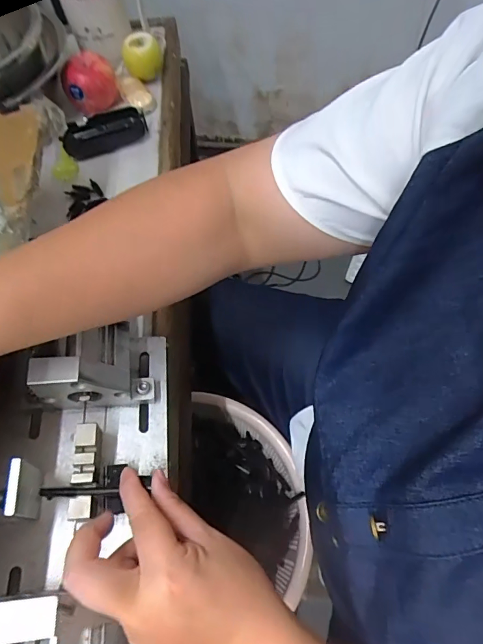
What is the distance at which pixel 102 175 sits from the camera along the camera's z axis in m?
0.558

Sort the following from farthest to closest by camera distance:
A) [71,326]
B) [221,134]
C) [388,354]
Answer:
[221,134], [71,326], [388,354]

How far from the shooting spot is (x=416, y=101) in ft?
0.671

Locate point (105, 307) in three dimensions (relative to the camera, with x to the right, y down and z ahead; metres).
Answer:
(-0.091, -0.010, 0.280)

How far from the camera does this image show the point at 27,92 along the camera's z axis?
0.539 metres

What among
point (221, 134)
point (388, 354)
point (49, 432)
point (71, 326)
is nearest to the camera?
point (388, 354)

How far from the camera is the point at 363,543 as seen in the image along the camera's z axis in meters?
0.234

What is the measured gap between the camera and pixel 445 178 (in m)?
0.182

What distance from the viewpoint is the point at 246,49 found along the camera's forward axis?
97.3cm

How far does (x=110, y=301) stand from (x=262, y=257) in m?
0.117

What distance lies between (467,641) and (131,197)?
29.4 centimetres

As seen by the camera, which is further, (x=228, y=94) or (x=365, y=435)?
(x=228, y=94)

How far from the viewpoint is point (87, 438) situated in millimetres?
324

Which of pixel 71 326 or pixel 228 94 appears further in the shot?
pixel 228 94

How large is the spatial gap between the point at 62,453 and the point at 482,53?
0.373 m

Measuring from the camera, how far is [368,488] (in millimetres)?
235

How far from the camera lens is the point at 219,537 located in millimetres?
275

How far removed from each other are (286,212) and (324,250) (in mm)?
40

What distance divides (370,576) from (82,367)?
23.6 centimetres

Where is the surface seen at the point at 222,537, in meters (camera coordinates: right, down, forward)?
(-0.012, 0.143, 0.276)

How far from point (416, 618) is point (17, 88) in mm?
664

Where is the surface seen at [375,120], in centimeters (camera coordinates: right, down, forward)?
(7.0, -10.5, 21.7)
